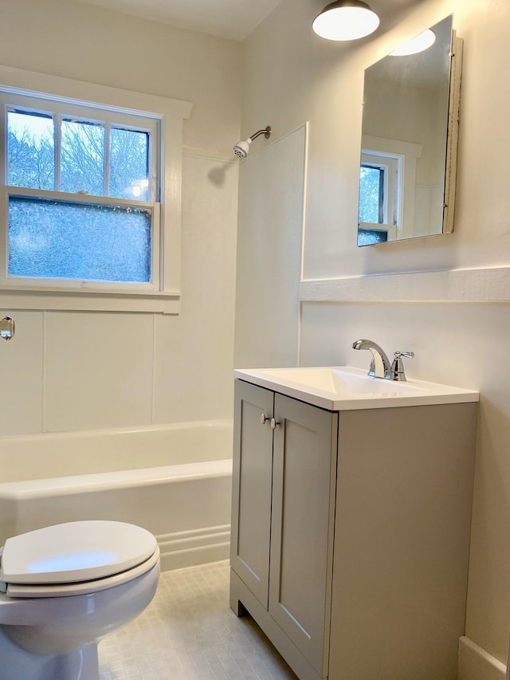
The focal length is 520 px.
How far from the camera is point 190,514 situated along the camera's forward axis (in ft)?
7.07

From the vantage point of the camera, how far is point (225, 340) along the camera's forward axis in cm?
304

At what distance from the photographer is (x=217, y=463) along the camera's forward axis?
228cm

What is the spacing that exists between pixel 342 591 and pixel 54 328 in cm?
191

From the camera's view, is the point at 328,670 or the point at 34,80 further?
the point at 34,80

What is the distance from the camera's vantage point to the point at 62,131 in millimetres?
2600

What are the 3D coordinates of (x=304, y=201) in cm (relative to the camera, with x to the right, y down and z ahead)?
(22, -62, 230)

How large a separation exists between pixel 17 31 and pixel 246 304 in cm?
171

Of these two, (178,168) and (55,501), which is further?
(178,168)

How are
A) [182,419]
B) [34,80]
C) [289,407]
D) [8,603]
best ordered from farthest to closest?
[182,419] > [34,80] > [289,407] > [8,603]

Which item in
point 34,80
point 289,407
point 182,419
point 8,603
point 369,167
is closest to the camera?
point 8,603

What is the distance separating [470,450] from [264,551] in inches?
27.3

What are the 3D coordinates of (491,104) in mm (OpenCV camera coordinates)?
(642, -641, 1401)

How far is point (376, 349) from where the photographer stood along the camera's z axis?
1715 mm

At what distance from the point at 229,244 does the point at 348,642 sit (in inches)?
86.1

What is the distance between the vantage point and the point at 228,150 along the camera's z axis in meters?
2.95

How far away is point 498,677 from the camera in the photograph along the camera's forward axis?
1.38 metres

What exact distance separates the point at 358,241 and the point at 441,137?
0.48m

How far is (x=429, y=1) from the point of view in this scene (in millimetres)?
1597

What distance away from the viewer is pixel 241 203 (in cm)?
296

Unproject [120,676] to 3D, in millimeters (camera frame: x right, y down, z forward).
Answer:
(-394, 988, 1514)

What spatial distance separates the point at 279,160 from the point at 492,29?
4.09ft
